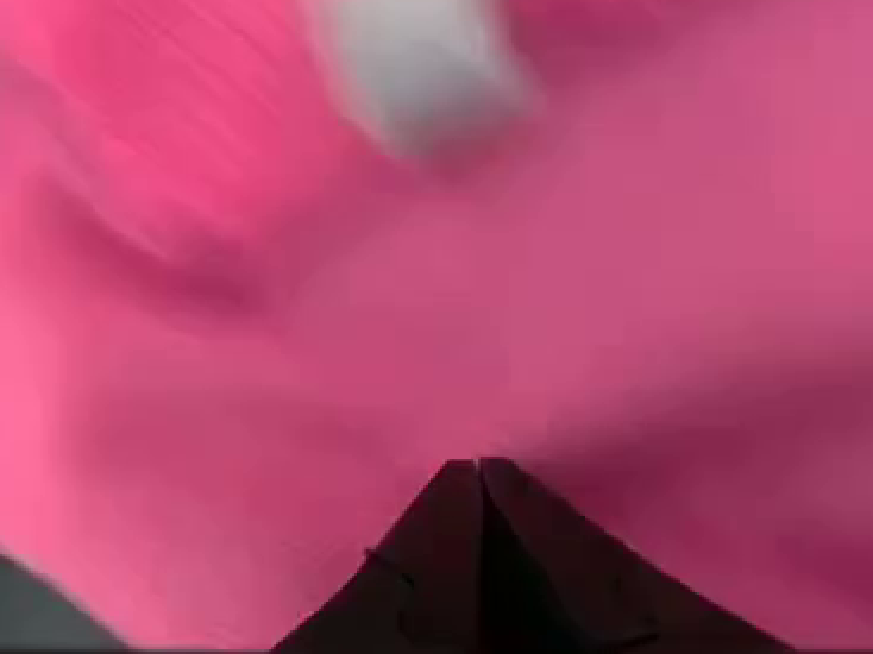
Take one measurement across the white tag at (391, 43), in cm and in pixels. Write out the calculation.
True size ≈ 2.7 cm
Edge pixels: (326, 67), (496, 6)
Size in the image = sqrt((496 - 326)^2 + (67 - 6)^2) = 181 px
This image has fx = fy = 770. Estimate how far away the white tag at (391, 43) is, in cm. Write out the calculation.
Distance from the camera = focal length * true size / size in the image = 770 * 2.7 / 181 = 11.5 cm
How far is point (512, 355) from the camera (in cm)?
11.5
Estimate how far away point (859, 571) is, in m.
0.107
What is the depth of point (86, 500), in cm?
13.8
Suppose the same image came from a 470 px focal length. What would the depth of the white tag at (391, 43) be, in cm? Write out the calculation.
Distance from the camera = focal length * true size / size in the image = 470 * 2.7 / 181 = 7.0 cm
